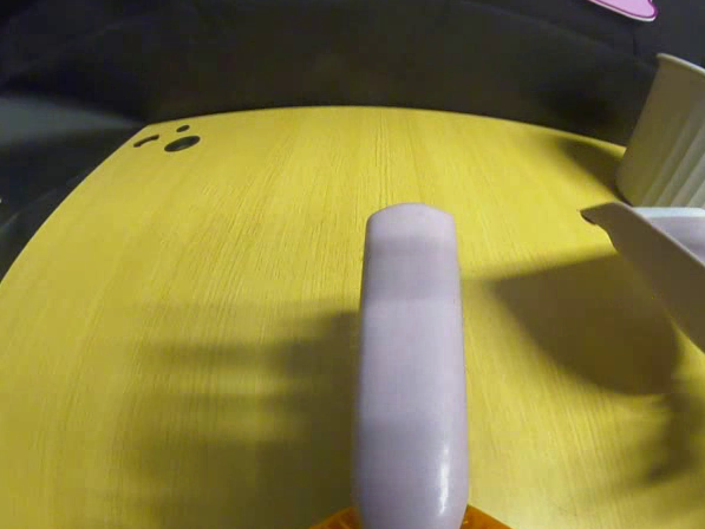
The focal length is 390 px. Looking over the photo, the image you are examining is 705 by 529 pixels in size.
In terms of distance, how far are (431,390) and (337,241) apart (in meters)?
0.214

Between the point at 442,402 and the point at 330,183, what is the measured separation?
310 millimetres

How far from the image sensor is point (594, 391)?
7.65 inches

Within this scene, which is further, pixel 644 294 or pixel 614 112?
pixel 614 112

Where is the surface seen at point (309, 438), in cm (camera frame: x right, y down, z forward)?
(-2.6, 10.7, 18.4)

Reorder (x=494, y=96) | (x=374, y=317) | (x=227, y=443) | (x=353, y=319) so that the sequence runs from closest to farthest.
(x=374, y=317)
(x=227, y=443)
(x=353, y=319)
(x=494, y=96)

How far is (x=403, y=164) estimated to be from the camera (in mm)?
403

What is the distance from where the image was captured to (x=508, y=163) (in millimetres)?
419

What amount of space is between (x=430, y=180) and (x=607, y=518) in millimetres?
369

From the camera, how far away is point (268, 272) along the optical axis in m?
0.281

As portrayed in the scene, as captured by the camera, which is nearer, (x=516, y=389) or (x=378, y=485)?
(x=378, y=485)

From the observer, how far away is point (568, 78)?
0.439m

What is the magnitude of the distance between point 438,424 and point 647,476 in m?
0.189

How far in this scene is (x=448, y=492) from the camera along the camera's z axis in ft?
0.277

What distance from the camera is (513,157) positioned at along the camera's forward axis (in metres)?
0.432

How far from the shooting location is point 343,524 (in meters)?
0.097

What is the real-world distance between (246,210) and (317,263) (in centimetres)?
11.2

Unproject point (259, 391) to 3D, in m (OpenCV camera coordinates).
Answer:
(-0.058, 0.083, 0.207)

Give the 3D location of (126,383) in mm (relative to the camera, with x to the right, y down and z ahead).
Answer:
(-159, 82, 212)

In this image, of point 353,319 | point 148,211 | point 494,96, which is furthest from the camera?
point 494,96

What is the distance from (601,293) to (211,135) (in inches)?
21.56

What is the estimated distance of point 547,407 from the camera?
18.9 cm

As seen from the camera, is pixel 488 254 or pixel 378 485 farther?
pixel 488 254
